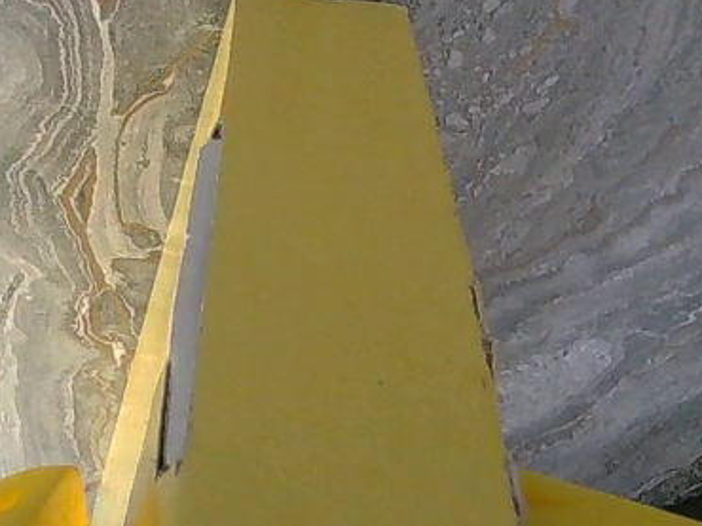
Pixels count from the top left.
What is the current distance between the fingertips and the box at x=327, y=335? No need to be exact.
roughly 28 mm

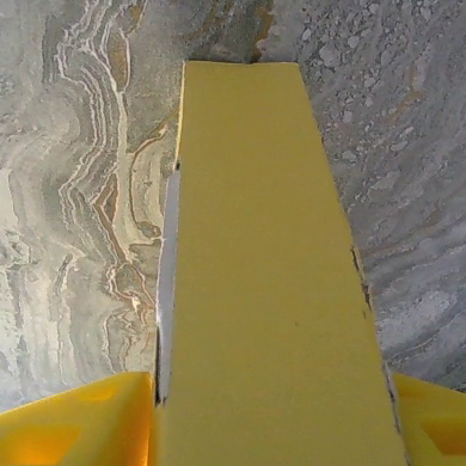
What is the current distance between the fingertips and the box at x=265, y=288? No need to be exact.
roughly 30 mm

